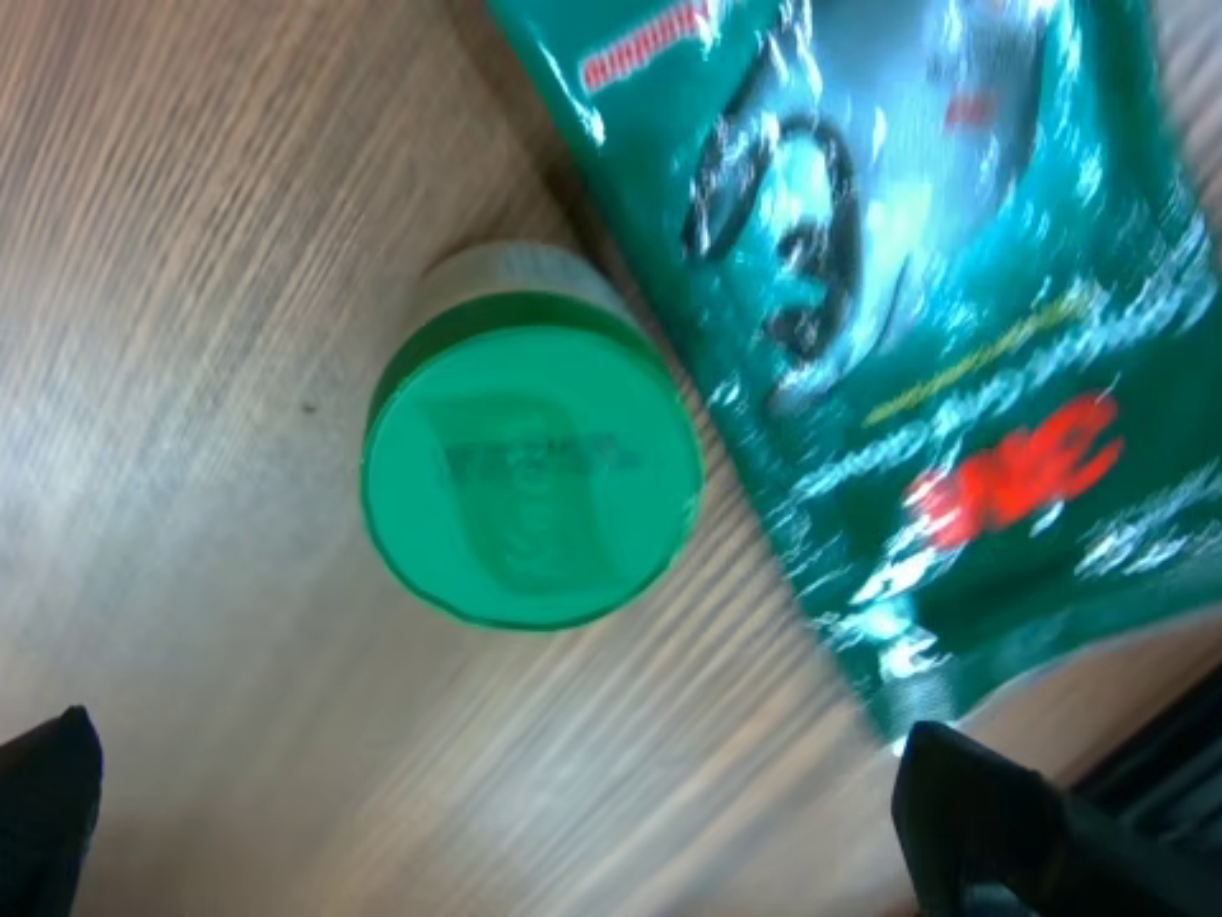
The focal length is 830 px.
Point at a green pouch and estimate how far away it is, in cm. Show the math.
Pixel: (889, 182)
Opposite edges: (691, 373), (1182, 169)
Apparent size = sqrt((1182 - 691)^2 + (373 - 169)^2) = 532 px
Actual size: about 13.5 cm
Distance from the camera = focal length * actual size / apparent size = 830 * 13.5 / 532 = 21.1 cm
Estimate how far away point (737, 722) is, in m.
0.294
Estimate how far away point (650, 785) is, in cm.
30.6
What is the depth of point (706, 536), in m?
0.262
